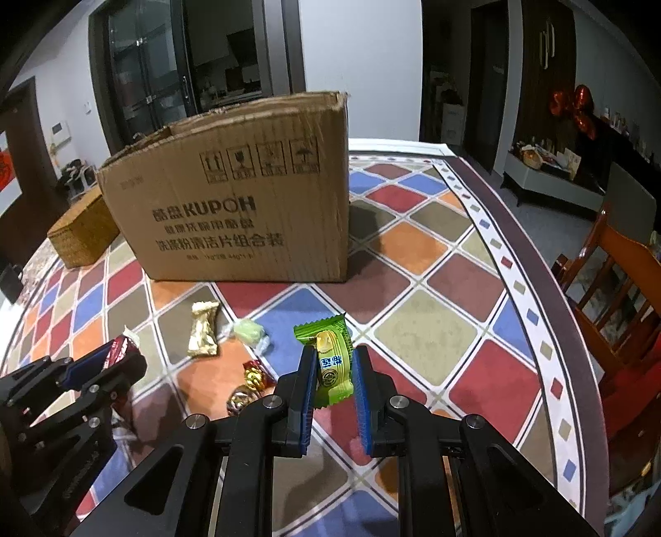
The distance from the camera to point (240, 162) is 14.5 cm.
The range from the camera to point (120, 249) is 31.6 cm.
The range from the camera to point (495, 293) is 21.4 cm.
